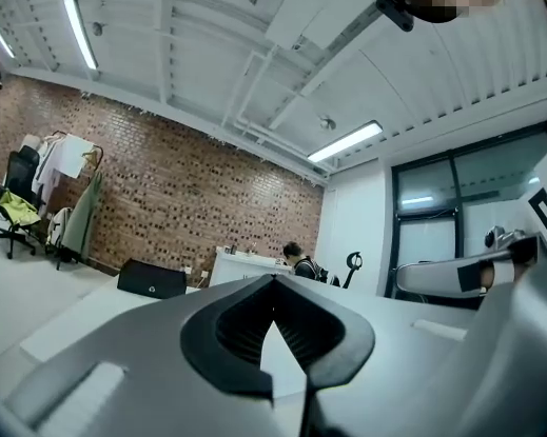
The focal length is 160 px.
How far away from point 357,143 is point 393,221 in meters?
1.35

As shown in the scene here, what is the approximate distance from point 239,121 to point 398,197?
268.6 cm

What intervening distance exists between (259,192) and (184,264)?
62.03 inches

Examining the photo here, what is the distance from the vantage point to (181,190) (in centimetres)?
201.3

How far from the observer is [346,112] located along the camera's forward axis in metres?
1.71

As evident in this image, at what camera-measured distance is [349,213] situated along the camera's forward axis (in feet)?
8.29

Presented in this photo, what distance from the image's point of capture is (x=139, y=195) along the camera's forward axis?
5.726 ft

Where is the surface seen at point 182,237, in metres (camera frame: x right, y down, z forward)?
(-1.238, 0.281, 2.011)

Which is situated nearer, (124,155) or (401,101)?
(401,101)

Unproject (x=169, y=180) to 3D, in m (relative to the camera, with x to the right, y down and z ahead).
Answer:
(-1.456, -0.503, 1.930)

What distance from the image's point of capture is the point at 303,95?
145.9 cm

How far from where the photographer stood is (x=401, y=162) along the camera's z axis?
2.06 metres

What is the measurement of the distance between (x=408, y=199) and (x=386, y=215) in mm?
503

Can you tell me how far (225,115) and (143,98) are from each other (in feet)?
4.91

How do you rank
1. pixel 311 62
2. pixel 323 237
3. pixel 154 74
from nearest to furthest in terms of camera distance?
pixel 311 62 < pixel 154 74 < pixel 323 237

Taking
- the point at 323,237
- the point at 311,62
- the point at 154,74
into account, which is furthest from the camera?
the point at 323,237

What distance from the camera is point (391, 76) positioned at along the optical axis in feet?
3.40

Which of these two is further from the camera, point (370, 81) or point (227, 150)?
point (227, 150)

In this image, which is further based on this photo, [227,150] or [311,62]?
[227,150]

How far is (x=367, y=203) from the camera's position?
2.25 m

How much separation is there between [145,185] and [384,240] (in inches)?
130.65

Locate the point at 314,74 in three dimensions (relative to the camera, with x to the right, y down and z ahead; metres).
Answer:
(0.432, -1.458, 1.214)

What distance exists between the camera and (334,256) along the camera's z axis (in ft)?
8.50
